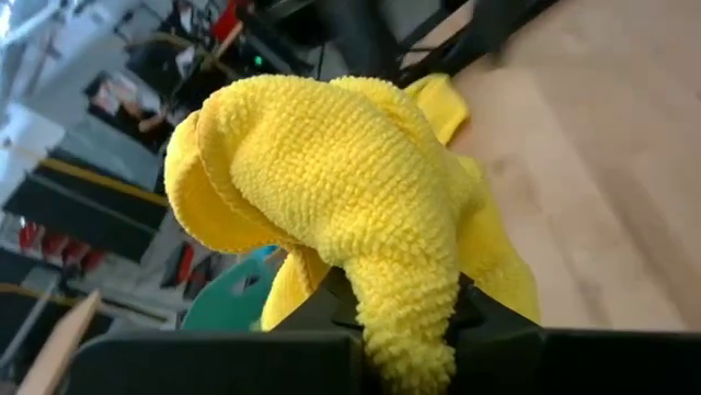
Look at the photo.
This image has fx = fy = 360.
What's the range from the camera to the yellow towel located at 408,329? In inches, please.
2.5
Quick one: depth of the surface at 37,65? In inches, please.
151.7
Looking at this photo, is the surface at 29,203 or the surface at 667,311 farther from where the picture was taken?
surface at 29,203
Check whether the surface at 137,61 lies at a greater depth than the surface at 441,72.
yes
